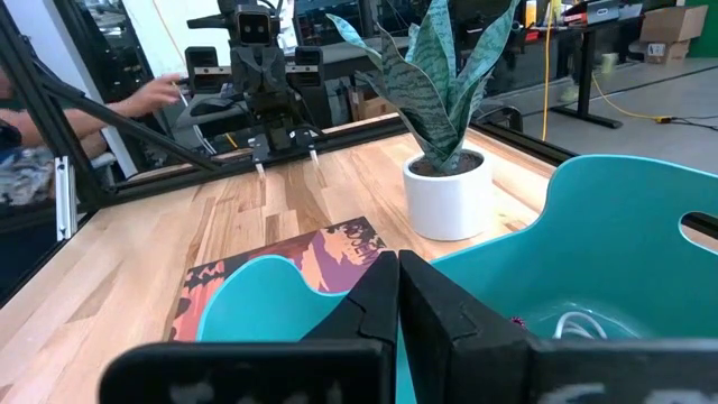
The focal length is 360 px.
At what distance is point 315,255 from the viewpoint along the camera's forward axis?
0.401 metres

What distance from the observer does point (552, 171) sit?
49.3 cm

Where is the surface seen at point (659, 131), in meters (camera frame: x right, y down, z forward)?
(2.074, -0.491, 2.542)

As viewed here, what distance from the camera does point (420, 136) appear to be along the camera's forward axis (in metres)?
0.367

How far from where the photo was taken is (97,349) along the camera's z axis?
1.094 ft

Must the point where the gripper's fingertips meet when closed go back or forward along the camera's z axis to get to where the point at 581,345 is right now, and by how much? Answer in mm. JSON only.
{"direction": "back", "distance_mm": 74}

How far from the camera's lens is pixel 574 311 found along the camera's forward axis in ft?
0.894

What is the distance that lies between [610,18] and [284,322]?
313.0cm

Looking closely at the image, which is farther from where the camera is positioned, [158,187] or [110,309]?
[158,187]

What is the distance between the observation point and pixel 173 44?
2.822 m

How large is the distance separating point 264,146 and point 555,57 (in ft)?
12.831

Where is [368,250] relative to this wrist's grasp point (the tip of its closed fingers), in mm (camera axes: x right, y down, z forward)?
(-8, 34, 279)

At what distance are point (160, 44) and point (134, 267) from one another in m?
2.997

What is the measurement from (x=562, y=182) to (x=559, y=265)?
0.215ft

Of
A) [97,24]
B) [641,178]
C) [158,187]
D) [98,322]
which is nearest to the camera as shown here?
[641,178]

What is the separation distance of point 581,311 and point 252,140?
703mm

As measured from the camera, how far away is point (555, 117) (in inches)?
125.71

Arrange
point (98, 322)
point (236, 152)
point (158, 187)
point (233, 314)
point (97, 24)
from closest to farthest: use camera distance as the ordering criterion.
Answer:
point (233, 314) → point (98, 322) → point (158, 187) → point (236, 152) → point (97, 24)

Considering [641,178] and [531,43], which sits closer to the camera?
[641,178]

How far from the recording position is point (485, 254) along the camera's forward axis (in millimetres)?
252

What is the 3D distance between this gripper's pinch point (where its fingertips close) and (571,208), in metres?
0.191

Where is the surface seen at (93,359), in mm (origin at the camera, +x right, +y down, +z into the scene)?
(-245, 142, 322)

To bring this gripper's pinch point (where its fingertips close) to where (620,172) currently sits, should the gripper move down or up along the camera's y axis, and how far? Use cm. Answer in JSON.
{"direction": "up", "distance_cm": 3.7}

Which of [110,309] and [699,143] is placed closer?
[110,309]

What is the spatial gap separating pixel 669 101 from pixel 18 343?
4.019 meters

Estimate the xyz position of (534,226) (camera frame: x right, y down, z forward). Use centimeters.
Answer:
(11.8, 1.7, 25.3)

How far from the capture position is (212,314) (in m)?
0.182
